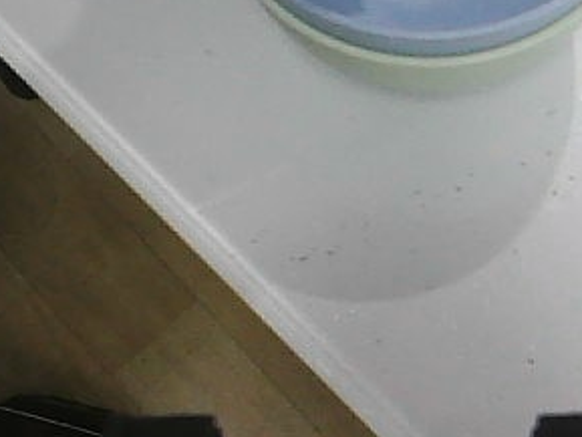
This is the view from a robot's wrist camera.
[INFO] 3D distance between the spot at pixel (x=393, y=230) and the spot at pixel (x=560, y=137): 66 mm
[INFO] nearer item, the spot at pixel (x=393, y=230) vs the spot at pixel (x=206, y=333): the spot at pixel (x=393, y=230)
[INFO] range the spot at pixel (x=63, y=81) to the spot at pixel (x=254, y=363): 780 mm
[INFO] the spot at pixel (x=522, y=182) observed depth: 329 mm
[INFO] nearer the camera, the spot at pixel (x=377, y=89) or the spot at pixel (x=254, y=363): the spot at pixel (x=377, y=89)
